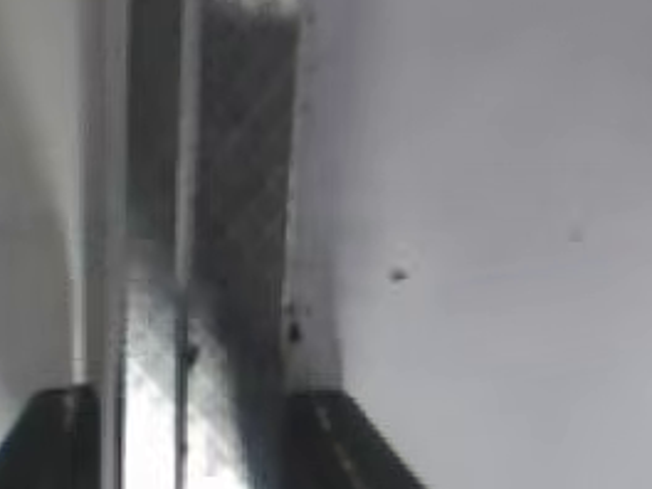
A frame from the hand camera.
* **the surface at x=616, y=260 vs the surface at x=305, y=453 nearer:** the surface at x=305, y=453
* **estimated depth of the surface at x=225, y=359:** 119 millimeters
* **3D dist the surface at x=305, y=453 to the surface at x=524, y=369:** 36 millimeters
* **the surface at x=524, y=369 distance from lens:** 134 millimeters
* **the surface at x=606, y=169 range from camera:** 126 millimeters
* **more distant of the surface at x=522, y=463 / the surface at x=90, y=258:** the surface at x=522, y=463
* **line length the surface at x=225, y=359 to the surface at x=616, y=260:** 42 millimeters
